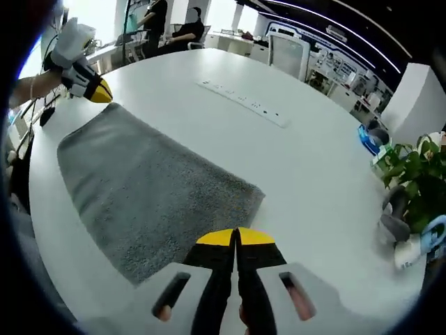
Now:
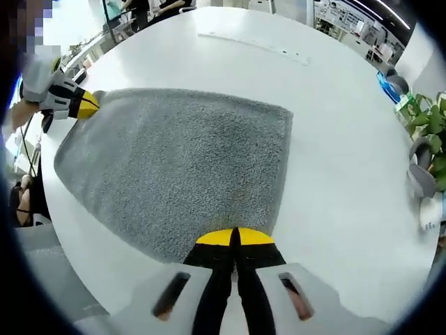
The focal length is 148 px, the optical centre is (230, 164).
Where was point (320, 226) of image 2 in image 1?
hidden
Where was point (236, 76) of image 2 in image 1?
[213, 136]
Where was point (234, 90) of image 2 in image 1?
[208, 150]
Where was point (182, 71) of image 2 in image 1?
[169, 121]
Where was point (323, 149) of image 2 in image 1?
[278, 212]
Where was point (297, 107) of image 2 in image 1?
[261, 173]
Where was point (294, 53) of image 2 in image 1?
[274, 113]
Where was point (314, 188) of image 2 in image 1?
hidden
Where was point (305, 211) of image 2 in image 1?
hidden
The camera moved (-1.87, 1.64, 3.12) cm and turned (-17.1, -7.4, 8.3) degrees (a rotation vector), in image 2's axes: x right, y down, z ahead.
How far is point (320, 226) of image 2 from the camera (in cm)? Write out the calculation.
Same point in image 1: hidden, so can't triangulate
Estimated depth ~ 12.2 cm
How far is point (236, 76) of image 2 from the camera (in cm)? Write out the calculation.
Same point in image 1: (213, 136)
Lens distortion: too large to triangulate
Estimated depth ~ 19.6 cm
